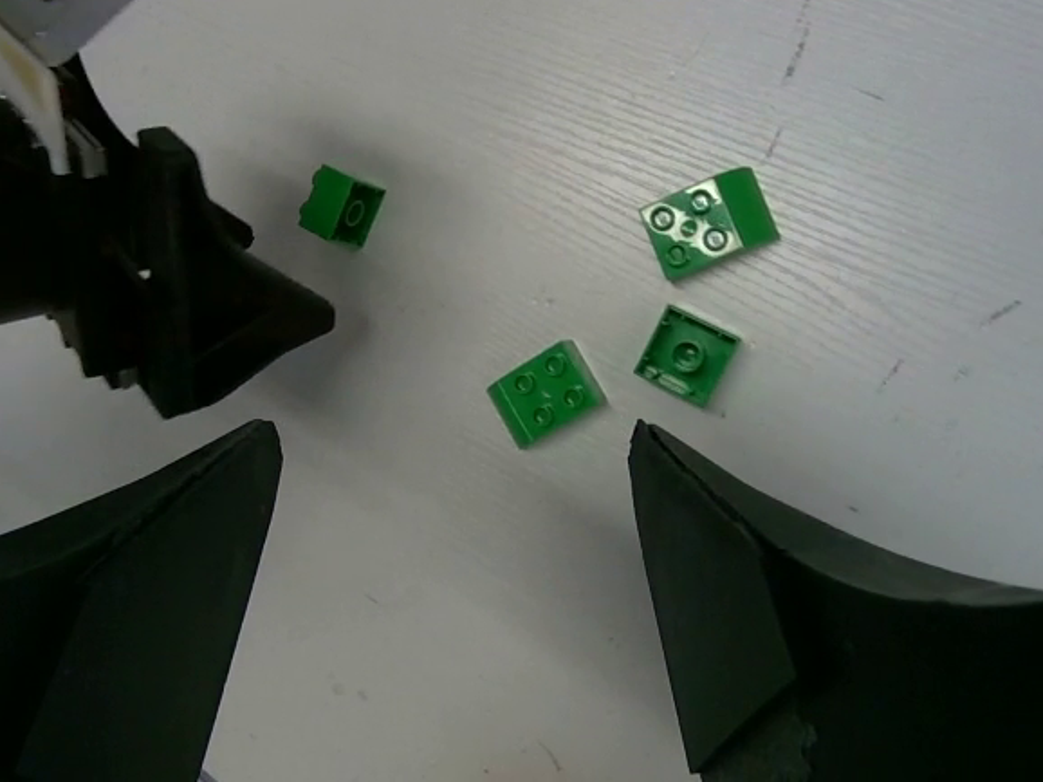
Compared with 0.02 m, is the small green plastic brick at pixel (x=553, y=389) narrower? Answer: no
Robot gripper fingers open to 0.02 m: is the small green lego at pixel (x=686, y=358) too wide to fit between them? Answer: yes
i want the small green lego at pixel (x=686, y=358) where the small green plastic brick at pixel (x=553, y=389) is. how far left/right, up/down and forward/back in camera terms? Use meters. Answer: left by 0.054, then down by 0.013, then forward by 0.017
